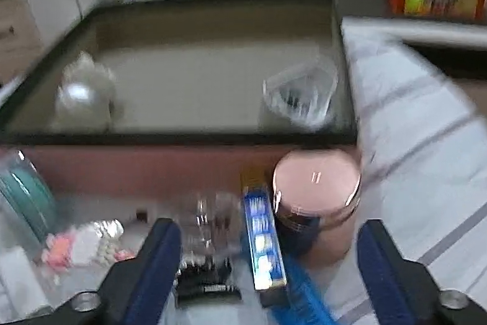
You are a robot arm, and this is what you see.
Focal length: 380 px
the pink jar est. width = 4.1 cm
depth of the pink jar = 19.1 cm
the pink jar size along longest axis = 6.4 cm
